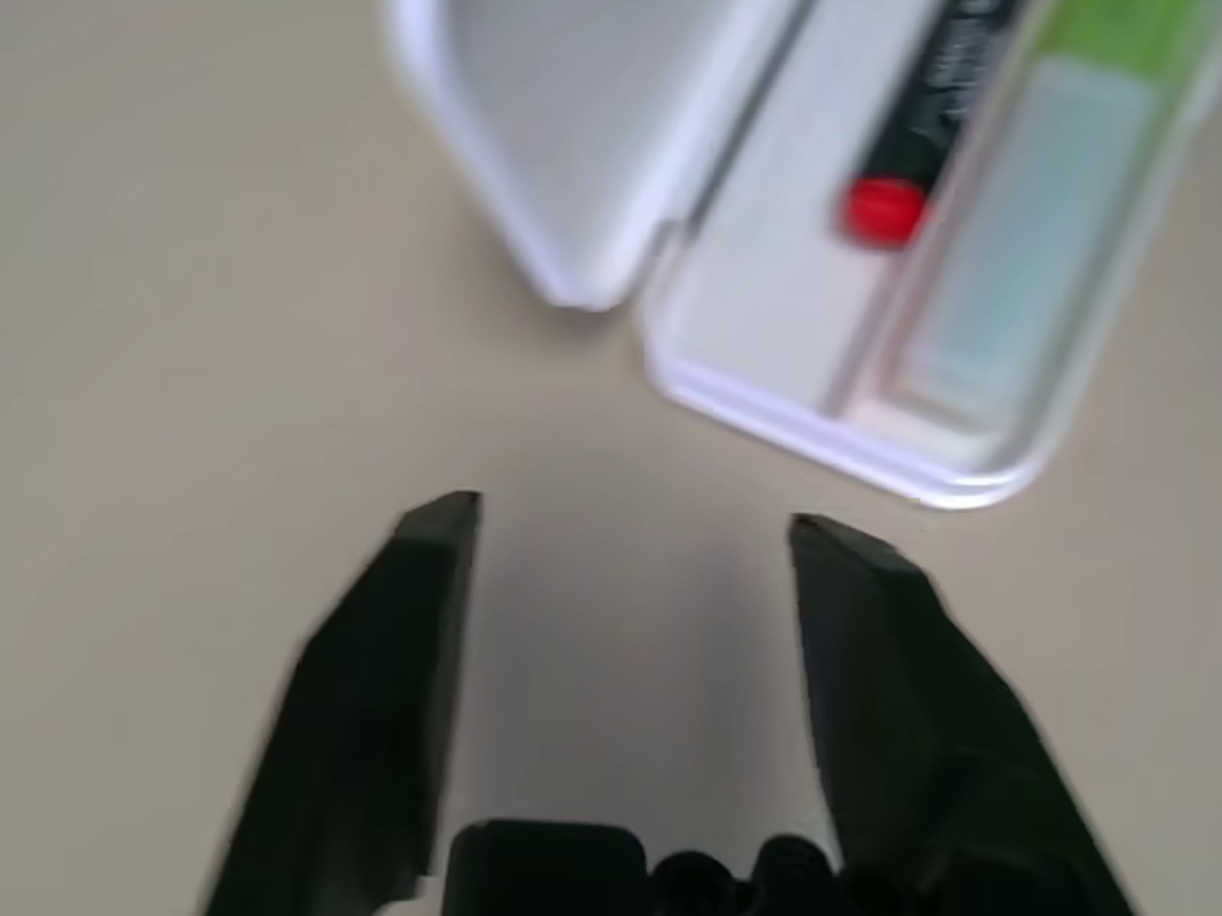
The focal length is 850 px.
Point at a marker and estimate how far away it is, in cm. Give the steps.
Position in the image: (889, 197)
Opposite edges: (904, 90), (965, 120)
Size in the image = √((965 − 904)² + (120 − 90)²) = 68 px
Physical size ≈ 1.4 cm
Depth = focal length × physical size ÷ size in the image = 850 × 1.4 ÷ 68 = 17.5 cm
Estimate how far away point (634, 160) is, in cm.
17.5
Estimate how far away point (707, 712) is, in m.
0.169
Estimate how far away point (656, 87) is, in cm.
17.3
